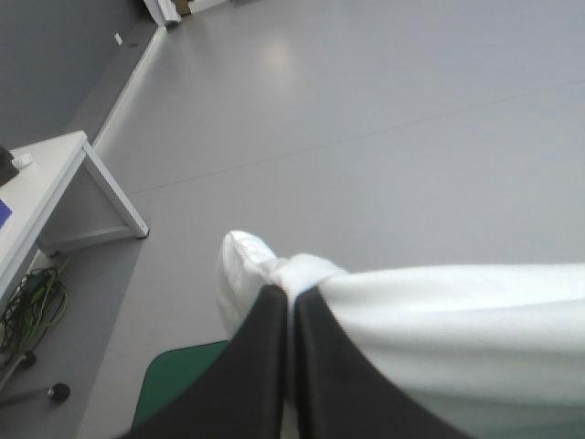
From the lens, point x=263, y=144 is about 2676 mm away.
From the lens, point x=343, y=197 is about 2066 mm away.
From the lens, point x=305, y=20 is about 4050 mm away.
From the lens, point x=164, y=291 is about 1996 mm away.
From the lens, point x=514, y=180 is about 1805 mm away.
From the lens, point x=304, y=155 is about 2436 mm away.
